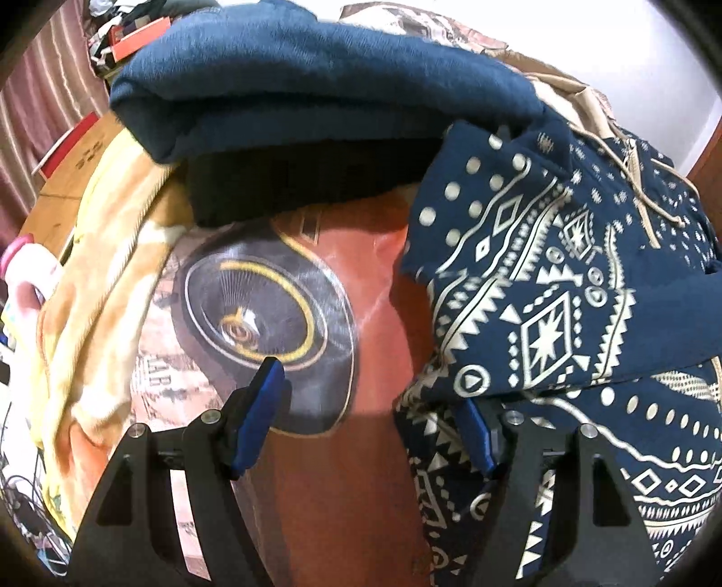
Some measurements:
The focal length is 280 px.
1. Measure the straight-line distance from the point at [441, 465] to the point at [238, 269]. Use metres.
0.162 m
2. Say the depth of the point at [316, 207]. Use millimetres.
197 mm
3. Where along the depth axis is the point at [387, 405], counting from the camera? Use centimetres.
14.2 cm
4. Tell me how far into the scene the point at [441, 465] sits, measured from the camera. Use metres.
0.092 m
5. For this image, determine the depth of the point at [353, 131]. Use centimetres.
13.2 cm
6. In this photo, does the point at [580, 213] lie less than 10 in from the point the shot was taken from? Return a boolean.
True
